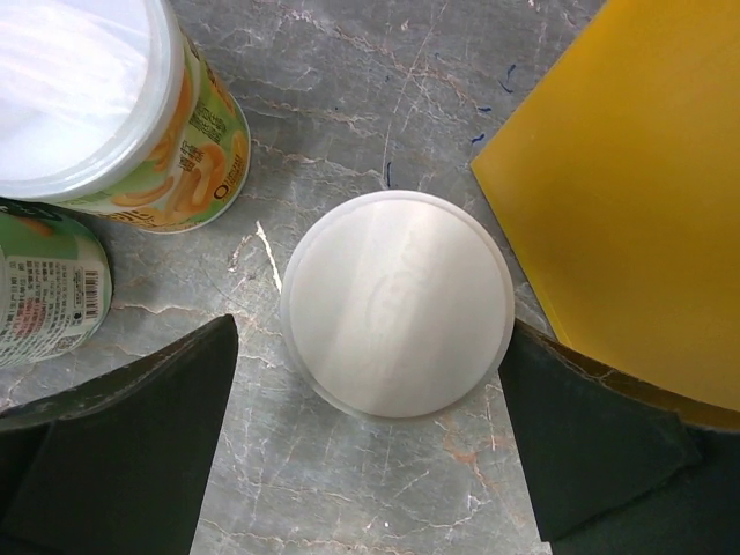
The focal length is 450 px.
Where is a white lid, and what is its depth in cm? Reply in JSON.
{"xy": [397, 303], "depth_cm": 12.3}
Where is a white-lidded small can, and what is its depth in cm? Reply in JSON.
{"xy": [121, 127], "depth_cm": 11.4}
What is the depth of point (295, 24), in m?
0.20
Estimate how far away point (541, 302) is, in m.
0.19
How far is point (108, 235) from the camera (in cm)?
19.8
